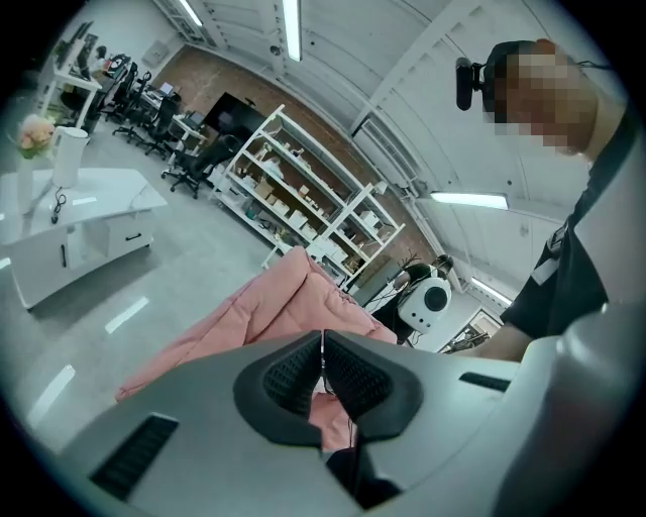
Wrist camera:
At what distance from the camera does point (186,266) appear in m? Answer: From the viewpoint of this photo, point (186,266) is 1.18 meters away.
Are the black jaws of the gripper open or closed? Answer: The gripper's jaws are closed or very nearly closed.
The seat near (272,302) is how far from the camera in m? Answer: From the viewpoint of this photo, the seat near (272,302) is 0.55 meters away.
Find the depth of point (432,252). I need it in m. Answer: In camera coordinates, point (432,252) has a depth of 4.22 meters.
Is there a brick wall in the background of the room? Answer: Yes, there is a brick wall in the background.
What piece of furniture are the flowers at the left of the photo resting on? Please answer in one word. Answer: Table
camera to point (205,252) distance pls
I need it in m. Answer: Looking through the camera, point (205,252) is about 1.51 meters away.
